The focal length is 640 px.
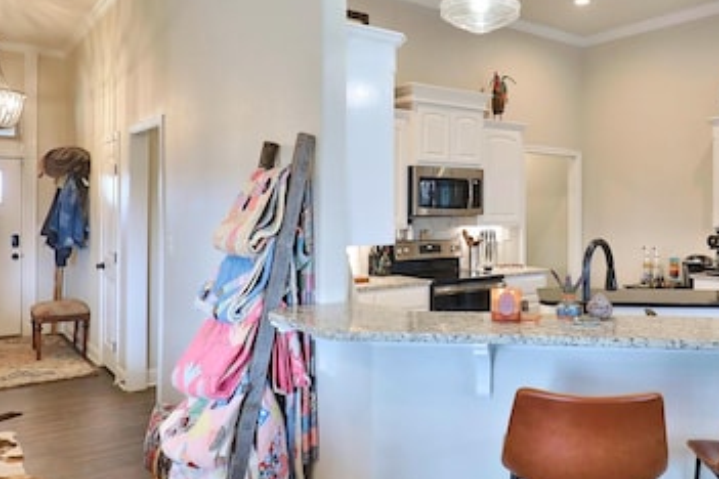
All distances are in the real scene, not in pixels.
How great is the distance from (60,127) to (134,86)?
3056 mm

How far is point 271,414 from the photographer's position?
251cm

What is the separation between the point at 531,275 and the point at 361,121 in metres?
3.25

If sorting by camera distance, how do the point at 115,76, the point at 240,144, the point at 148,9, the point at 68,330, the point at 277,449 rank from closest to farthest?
the point at 277,449 < the point at 240,144 < the point at 148,9 < the point at 115,76 < the point at 68,330

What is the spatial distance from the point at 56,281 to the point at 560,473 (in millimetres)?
6732

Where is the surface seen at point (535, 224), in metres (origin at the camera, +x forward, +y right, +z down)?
(7.35, 2.11, -0.18)

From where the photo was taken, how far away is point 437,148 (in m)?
4.97

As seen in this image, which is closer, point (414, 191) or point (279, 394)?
point (279, 394)

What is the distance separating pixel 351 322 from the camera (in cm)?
210

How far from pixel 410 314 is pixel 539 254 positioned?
17.6 ft

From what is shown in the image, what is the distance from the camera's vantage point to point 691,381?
198 centimetres

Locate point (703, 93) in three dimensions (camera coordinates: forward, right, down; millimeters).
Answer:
(5314, 3104, -1320)

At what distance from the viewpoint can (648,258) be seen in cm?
566

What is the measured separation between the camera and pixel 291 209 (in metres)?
2.46

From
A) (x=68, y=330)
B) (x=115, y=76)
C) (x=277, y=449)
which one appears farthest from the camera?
(x=68, y=330)

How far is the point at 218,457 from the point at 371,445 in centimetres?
58

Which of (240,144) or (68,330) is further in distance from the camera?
(68,330)

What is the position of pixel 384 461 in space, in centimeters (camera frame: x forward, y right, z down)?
(226, 10, 77)

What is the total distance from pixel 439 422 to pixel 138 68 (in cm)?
379

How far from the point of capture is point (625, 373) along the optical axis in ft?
6.64

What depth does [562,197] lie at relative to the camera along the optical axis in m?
6.87

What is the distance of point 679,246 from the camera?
555cm

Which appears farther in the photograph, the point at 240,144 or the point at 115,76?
the point at 115,76
